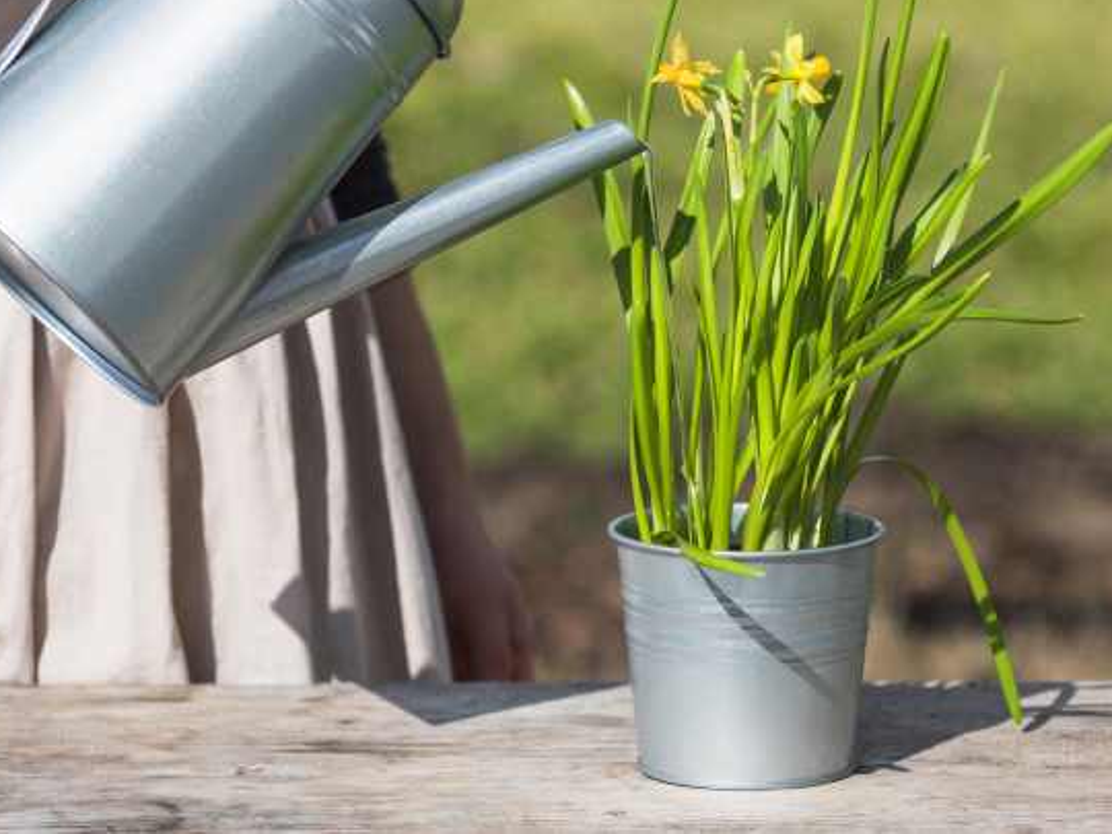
[request] Please compare the watering can spout and pixel (64, 604) and say which is nearer to the camera. Tell me briefly.
[reply] The watering can spout is nearer the lens.
[request] How far does the potted plant @ (795, 328) sit from the watering can spout @ (414, 233)? Tell me briefly.
[reply] 0.6 ft
[request] Which one is less deep in the scene, pixel (188, 279) or pixel (322, 575)? Tell me briefly.
[reply] Pixel (188, 279) sits closer.
[request] Please report the distance between the lens and pixel (824, 235). Tell me briefly.
[reply] I'd say 5.3 ft.
[request] Report the depth value at the potted plant. Tell me briefly.
[reply] About 5.3 ft.
[request] Give the 3D distance separating pixel (824, 235) and pixel (188, 279). Tell me briefly.
[reply] Approximately 0.9 ft.
[request] Based on this photo, what's the distance between pixel (64, 604) and pixel (322, 575)? Tell me briefly.
[reply] That's roughly 0.4 ft.
